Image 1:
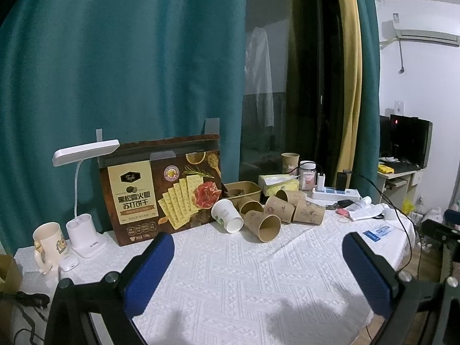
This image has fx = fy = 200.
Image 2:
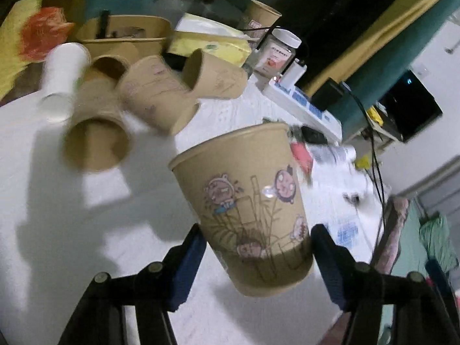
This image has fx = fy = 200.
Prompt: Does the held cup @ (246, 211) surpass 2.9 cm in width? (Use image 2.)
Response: yes

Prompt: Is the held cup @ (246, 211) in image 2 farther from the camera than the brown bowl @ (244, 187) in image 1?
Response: no

